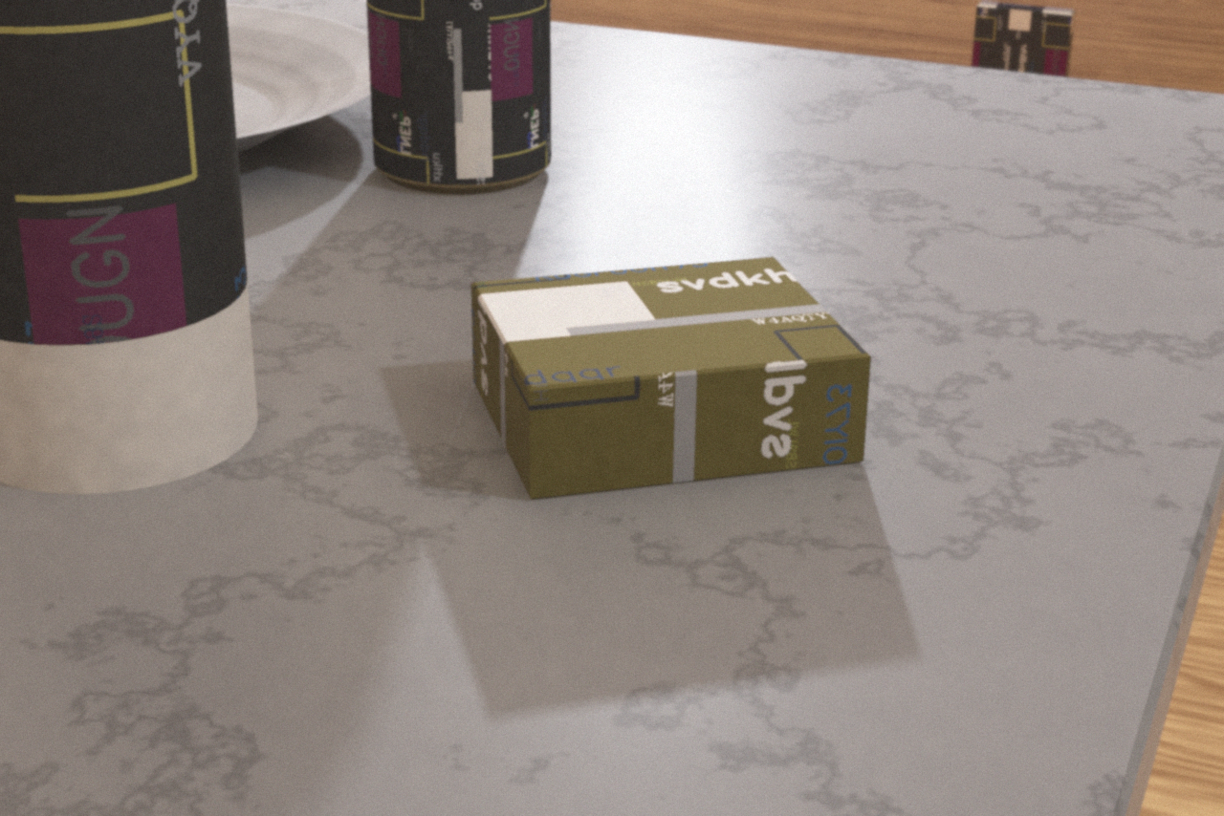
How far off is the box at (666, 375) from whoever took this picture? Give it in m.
0.468
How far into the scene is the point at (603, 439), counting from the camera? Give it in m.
0.470
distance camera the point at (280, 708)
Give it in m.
0.389
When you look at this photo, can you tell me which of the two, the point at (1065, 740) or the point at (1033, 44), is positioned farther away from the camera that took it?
point at (1033, 44)
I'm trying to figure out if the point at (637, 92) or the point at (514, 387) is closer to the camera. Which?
point at (514, 387)
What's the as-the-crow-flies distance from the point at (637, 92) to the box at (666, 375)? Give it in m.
0.369
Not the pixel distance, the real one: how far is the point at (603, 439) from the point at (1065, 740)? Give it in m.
0.141
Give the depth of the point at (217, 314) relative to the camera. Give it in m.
0.477
